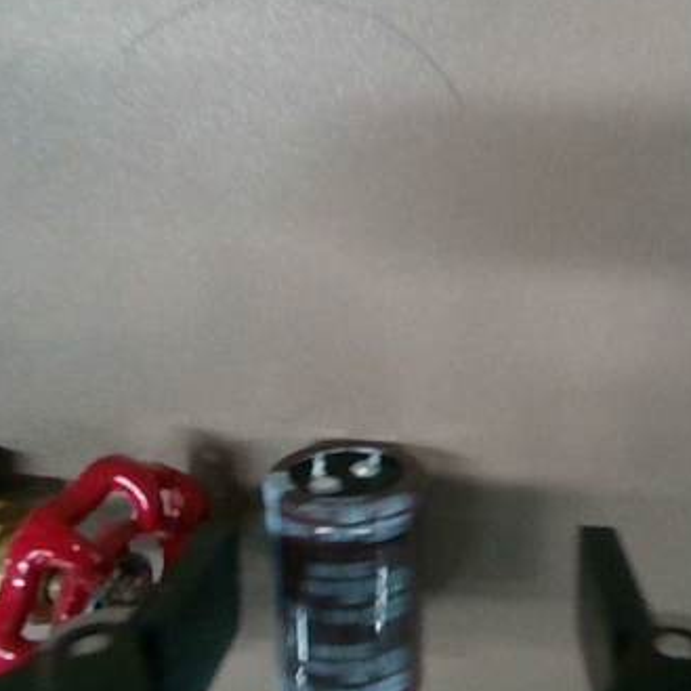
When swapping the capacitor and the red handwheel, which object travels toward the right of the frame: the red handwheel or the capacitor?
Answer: The red handwheel
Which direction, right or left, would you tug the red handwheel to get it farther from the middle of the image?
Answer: Left
